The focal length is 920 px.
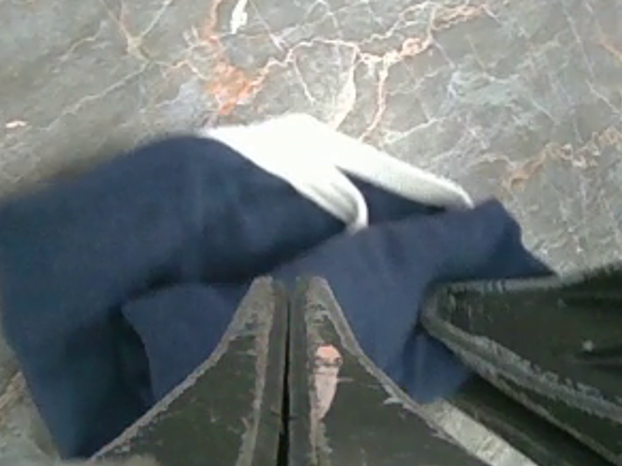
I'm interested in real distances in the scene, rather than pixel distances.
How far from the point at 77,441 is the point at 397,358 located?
0.221ft

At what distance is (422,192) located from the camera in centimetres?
22.4

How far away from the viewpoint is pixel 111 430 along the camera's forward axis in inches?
6.98

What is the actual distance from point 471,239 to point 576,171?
0.205 feet

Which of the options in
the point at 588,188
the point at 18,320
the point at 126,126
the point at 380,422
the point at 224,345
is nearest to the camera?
the point at 380,422

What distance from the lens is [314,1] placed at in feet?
0.712

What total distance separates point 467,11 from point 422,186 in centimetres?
5.2

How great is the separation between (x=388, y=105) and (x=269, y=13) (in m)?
0.038

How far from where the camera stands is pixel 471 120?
0.240m

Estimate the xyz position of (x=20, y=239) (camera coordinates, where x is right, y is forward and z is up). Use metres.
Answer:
(-0.054, 0.172, -0.001)

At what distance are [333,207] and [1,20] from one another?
0.263 ft

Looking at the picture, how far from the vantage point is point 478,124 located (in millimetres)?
241

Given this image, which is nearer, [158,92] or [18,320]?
[18,320]

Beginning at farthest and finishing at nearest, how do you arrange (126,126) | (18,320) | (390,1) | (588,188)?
1. (588,188)
2. (390,1)
3. (126,126)
4. (18,320)

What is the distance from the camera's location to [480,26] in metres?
0.243

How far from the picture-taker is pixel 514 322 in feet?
0.629

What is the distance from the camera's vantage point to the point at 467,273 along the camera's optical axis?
8.34 inches

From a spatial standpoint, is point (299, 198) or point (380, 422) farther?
point (299, 198)

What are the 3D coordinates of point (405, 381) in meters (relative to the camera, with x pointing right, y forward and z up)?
(0.020, 0.200, -0.032)

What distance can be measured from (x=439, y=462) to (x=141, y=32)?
13.9 centimetres

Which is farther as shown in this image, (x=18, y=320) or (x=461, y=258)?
(x=461, y=258)

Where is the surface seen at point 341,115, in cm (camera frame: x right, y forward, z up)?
(0.7, 22.0, 2.8)

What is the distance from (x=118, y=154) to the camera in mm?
191
